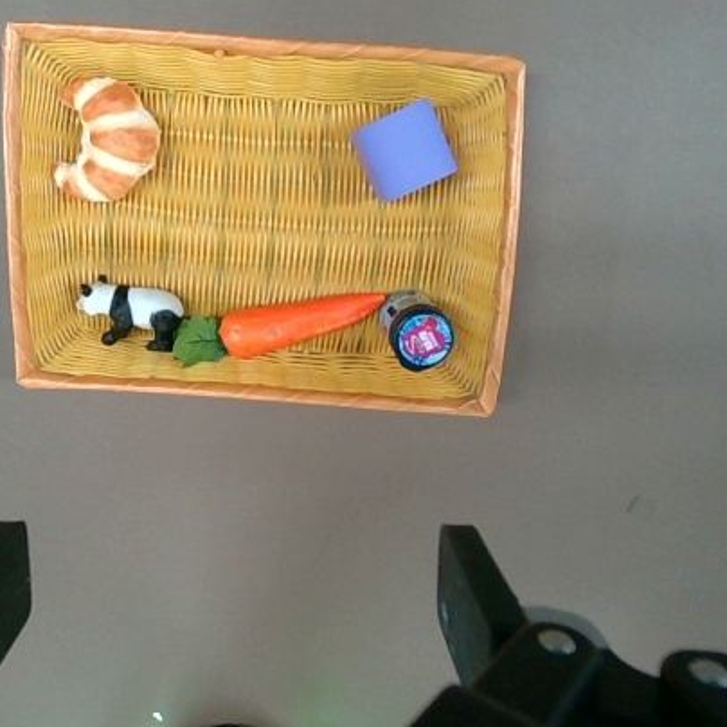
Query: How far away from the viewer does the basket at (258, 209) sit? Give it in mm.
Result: Approximately 604 mm.
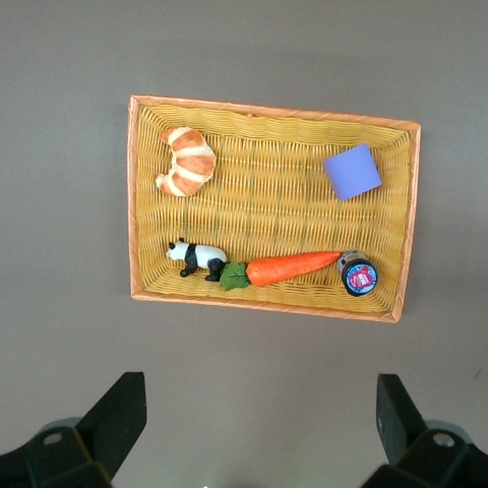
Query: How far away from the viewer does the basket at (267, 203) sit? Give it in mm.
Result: Approximately 608 mm.
